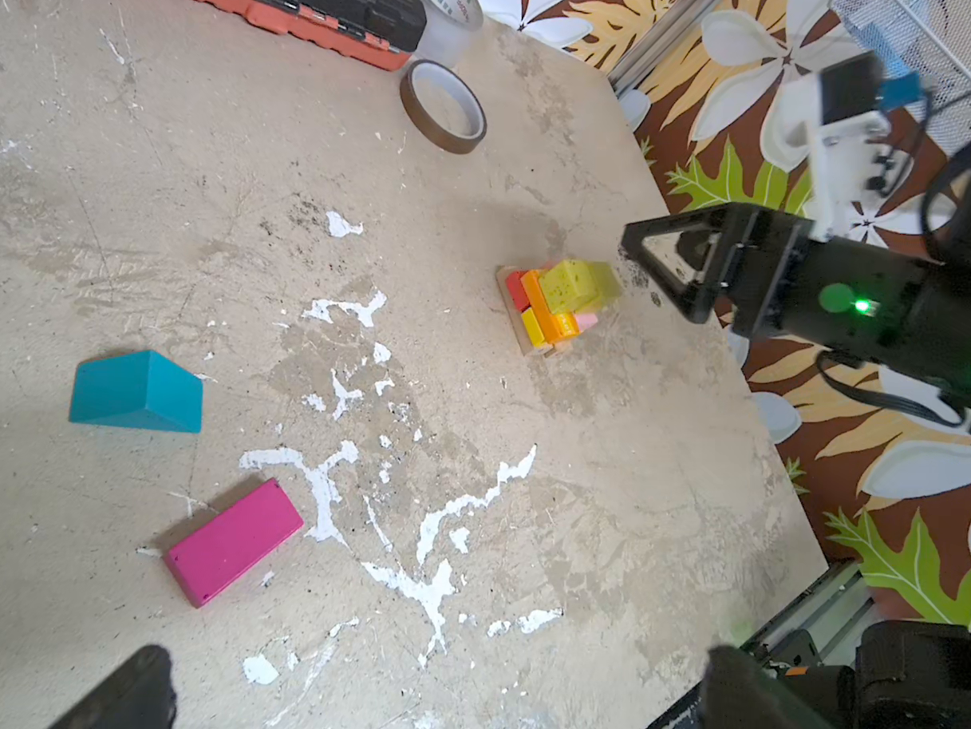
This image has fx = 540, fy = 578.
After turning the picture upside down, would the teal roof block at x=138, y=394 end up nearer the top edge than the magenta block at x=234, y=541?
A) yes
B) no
B

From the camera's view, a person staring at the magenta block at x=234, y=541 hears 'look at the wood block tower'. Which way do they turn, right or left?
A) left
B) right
B

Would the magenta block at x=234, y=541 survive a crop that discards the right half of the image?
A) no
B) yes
B

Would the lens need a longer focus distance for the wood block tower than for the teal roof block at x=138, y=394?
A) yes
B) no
A

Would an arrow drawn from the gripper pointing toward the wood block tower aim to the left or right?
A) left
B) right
B

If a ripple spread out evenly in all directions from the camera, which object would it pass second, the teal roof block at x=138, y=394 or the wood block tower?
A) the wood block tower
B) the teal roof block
A

